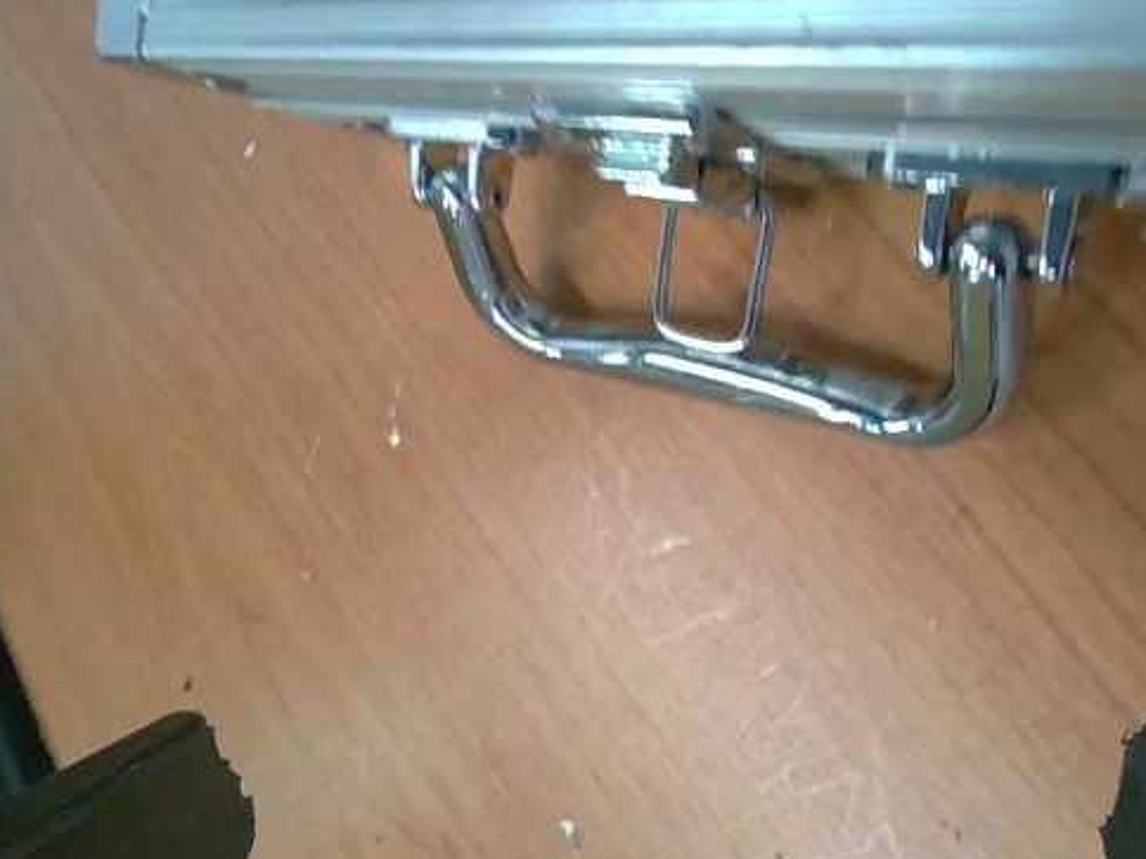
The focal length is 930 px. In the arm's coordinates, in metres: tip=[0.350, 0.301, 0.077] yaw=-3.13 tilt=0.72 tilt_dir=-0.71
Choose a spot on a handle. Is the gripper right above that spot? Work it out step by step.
Handle: at (467, 192)
Where the gripper would land: (898, 643)
Error right in the image ≈ -0.067 m
Error up in the image ≈ 0.076 m
Image right, in the arm's axes = (cos(yaw), sin(yaw)) = (cos(-3.13), sin(-3.13)) = (-1.000, -0.012)
Image up, in the arm's axes = (-sin(yaw), cos(yaw)) = (0.012, -1.000)
Move = error right · image right + error up · image up = -0.067 · (-1.000, -0.012) + 0.076 · (0.012, -1.000) = (0.068, -0.075) m
New position = tip + move = (0.350, 0.301) + (0.068, -0.075) = (0.418, 0.226) m
Length of the move = √(0.068² + (-0.075)²) = 0.101 m
Lined up (within 0.02 m)? 0.101 ≥ 0.02, so no
